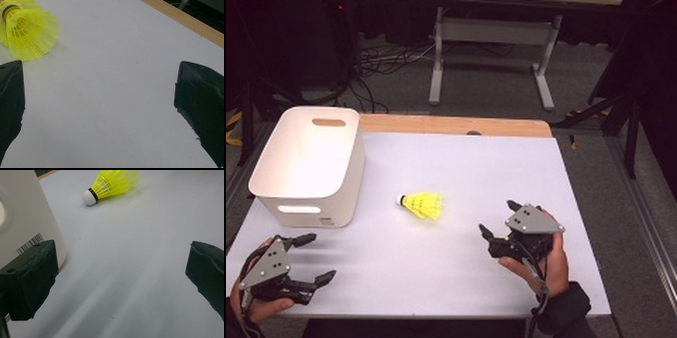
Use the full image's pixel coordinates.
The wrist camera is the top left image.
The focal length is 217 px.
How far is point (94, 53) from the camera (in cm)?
29.8
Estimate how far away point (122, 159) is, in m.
0.205
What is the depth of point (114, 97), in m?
0.254
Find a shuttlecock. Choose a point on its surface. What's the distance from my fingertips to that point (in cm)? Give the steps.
Where the fingertips would meet: at (98, 72), depth: about 11.2 cm
Shuttlecock: at (25, 27), depth: about 28.0 cm
Forward = object depth - fingertip depth = 28.0 - 11.2 = 16.8 cm
Right of the fingertips: about -8.1 cm
Down from the fingertips: about -4.8 cm
Distance = sqrt(forward^2 + right^2 + down^2) = sqrt(16.8^2 + (-8.1)^2 + (-4.8)^2) = 19.3 cm
